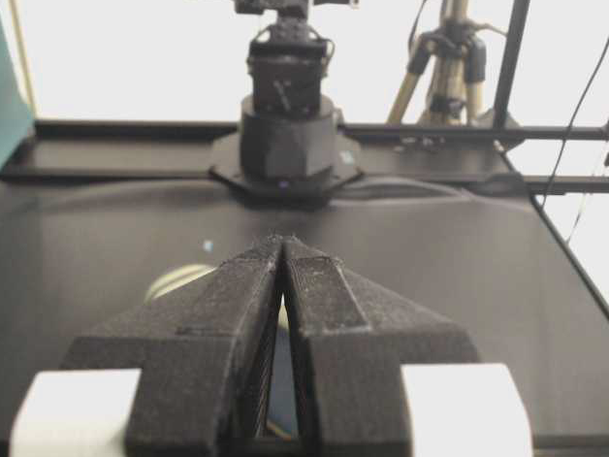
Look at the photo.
Input: Depth reading at point x=125, y=210?
A: 148.9 centimeters
B: 76.4 centimeters
Output: B
Input: Where along the depth axis is point x=370, y=145, counting from the camera?
A: 95.9 centimeters
B: 53.0 centimeters
Output: A
Input: What's the camera depth reading for point x=72, y=237?
A: 70.6 centimeters
B: 10.2 centimeters
C: 19.5 centimeters
D: 37.1 centimeters
Output: A
Input: Camera distance of point x=416, y=200?
A: 80.6 centimeters
B: 18.0 centimeters
C: 38.1 centimeters
Output: A
Input: From the camera's point of view, is point x=357, y=167 more than 100 centimeters away?
A: Yes
B: No
Output: B
